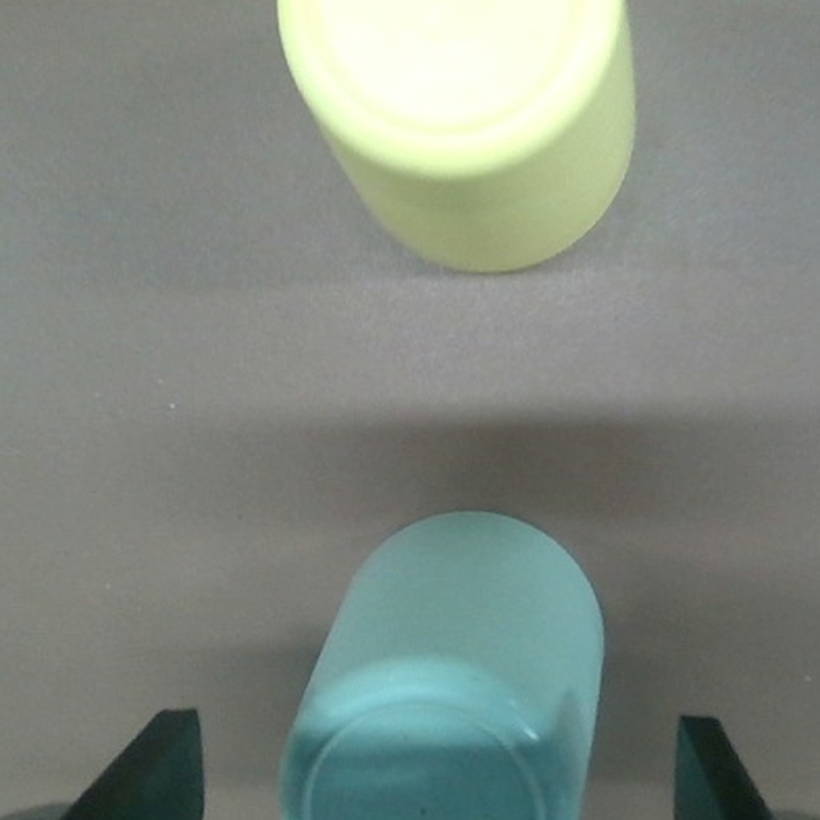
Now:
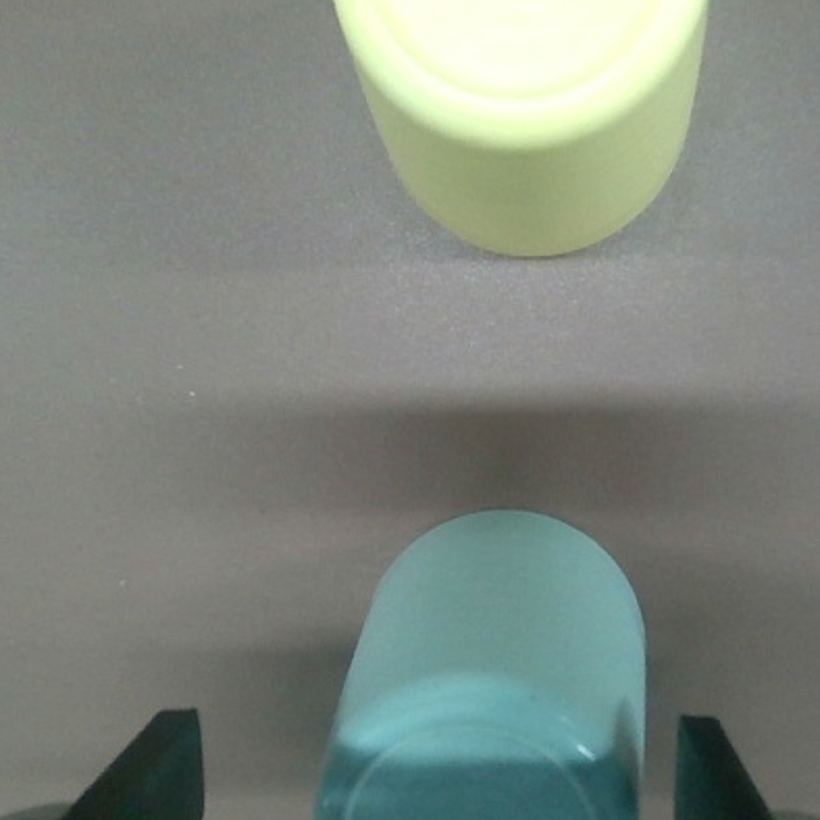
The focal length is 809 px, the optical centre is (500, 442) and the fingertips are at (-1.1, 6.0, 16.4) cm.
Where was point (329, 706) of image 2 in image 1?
[299, 696]
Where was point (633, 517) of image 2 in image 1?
[594, 517]
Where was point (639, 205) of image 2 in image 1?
[586, 223]
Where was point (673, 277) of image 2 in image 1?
[621, 290]
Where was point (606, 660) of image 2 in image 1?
[557, 649]
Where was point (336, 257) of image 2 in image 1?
[305, 275]
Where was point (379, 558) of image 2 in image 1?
[351, 559]
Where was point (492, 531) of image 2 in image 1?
[455, 531]
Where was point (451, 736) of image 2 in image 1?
[403, 716]
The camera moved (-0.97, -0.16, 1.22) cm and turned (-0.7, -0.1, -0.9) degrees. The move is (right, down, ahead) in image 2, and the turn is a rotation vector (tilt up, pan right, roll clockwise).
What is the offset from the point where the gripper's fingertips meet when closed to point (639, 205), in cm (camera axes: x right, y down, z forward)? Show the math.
Match in image 1: (586, 223)
Lens distortion: small
Corrected for the turn = (586, 223) rotated by (0.7, 0.1, 0.9) degrees = (591, 214)
Parallax in x = 591 - 639 = -48 px
Pixels from centre = 591 - 500 = 91 px
Depth = (focal length · move right - pixels from centre · move ahead) / parallax = (809 · (-0.97) - 91 · 1.22) / (-48) = (-784.73 - 111.02) / (-48) = -895.75 / (-48) = 18.7 cm
Right of the camera = (x - centre x) · depth / focal length = (639 - 500) · 18.7 / 809 = 3.2 cm
Down from the camera = (y - centre y) · depth / focal length = (205 - 442) · 18.7 / 809 = -5.5 cm
From the fingertips = (right, down, depth) - fingertips = (3.2, -5.5, 18.7) - (-1.1, 6.0, 16.4) = (4.3, -11.5, 2.3) cm
Between the fingers? no
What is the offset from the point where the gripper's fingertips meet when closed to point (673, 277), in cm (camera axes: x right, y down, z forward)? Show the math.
Match in image 1: (621, 290)
Lens distortion: small
Corrected for the turn = (621, 290) rotated by (0.7, 0.1, 0.9) degrees = (625, 282)
Parallax in x = 625 - 673 = -48 px
Pixels from centre = 625 - 500 = 125 px
Depth = (focal length · move right - pixels from centre · move ahead) / parallax = (809 · (-0.97) - 125 · 1.22) / (-48) = (-784.73 - 152.5) / (-48) = -937.23 / (-48) = 19.5 cm
Right of the camera = (x - centre x) · depth / focal length = (673 - 500) · 19.5 / 809 = 4.2 cm
Down from the camera = (y - centre y) · depth / focal length = (277 - 442) · 19.5 / 809 = -4.0 cm
From the fingertips = (right, down, depth) - fingertips = (4.2, -4.0, 19.5) - (-1.1, 6.0, 16.4) = (5.3, -10.0, 3.1) cm
Between the fingers? no
